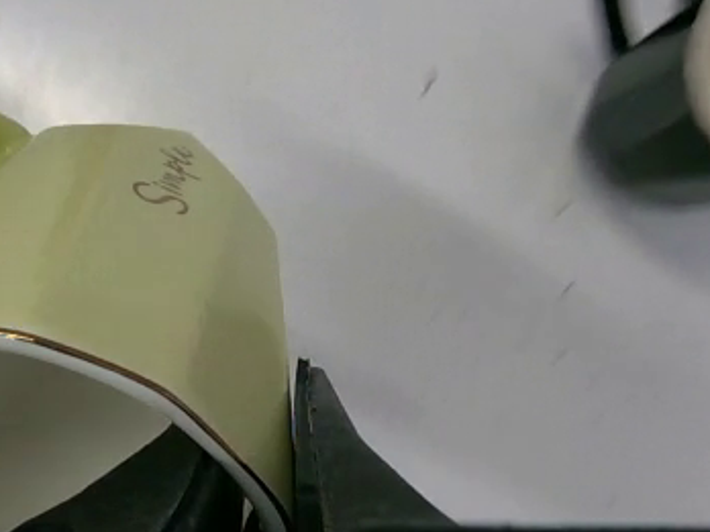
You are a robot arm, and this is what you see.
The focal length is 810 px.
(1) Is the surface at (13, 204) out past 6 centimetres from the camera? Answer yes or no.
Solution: Yes
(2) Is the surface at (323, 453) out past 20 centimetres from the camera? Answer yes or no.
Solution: No
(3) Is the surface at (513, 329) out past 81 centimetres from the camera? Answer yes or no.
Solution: No
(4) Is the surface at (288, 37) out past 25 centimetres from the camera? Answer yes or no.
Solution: Yes
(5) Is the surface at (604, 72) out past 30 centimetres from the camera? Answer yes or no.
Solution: Yes
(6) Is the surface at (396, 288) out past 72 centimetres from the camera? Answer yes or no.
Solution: No
